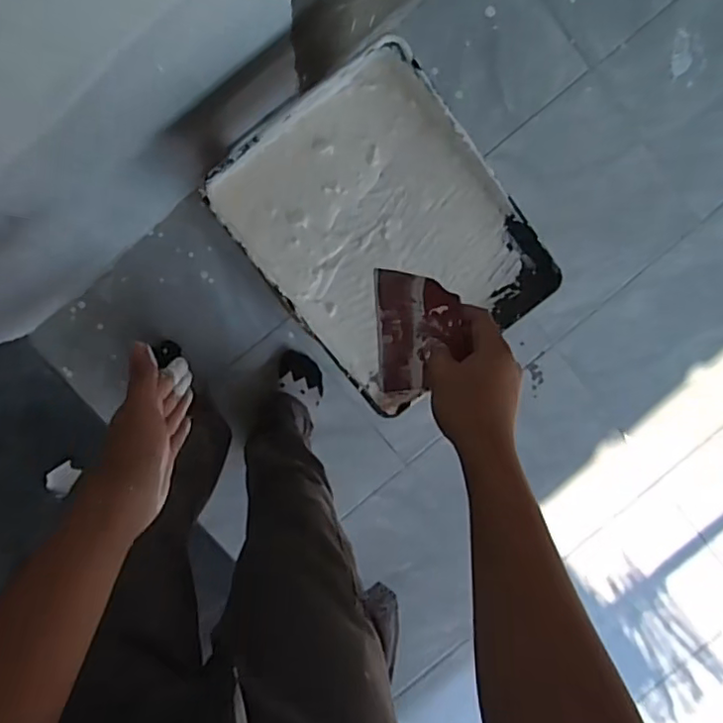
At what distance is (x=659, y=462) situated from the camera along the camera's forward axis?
1.33 meters

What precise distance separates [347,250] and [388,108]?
0.569ft

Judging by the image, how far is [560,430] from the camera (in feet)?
4.22

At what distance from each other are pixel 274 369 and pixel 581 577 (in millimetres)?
805

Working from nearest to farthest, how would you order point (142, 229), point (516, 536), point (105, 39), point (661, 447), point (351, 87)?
1. point (105, 39)
2. point (516, 536)
3. point (351, 87)
4. point (142, 229)
5. point (661, 447)

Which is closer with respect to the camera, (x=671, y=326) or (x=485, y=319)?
(x=485, y=319)

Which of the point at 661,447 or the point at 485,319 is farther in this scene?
the point at 661,447

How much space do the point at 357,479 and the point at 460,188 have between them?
2.464 ft

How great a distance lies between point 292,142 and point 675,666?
1.44 metres

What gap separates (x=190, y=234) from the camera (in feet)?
3.59

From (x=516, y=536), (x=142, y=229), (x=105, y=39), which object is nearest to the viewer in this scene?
(x=105, y=39)

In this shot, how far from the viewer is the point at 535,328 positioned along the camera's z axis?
4.041 feet

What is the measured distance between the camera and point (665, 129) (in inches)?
44.79

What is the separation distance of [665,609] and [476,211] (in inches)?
44.59

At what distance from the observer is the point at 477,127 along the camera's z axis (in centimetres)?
110.9

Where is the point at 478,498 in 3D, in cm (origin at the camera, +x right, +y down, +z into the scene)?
(8.8, 9.9, 46.7)

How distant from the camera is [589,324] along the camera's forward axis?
1242 mm

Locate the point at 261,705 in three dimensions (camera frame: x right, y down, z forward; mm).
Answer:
(-77, 257, 490)

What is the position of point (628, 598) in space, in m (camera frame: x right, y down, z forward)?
(0.583, 0.502, 1.393)

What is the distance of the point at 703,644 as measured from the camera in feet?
4.67

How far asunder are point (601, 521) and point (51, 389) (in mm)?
1179

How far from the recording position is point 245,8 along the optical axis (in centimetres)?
46.2

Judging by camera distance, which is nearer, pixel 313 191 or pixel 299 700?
pixel 299 700
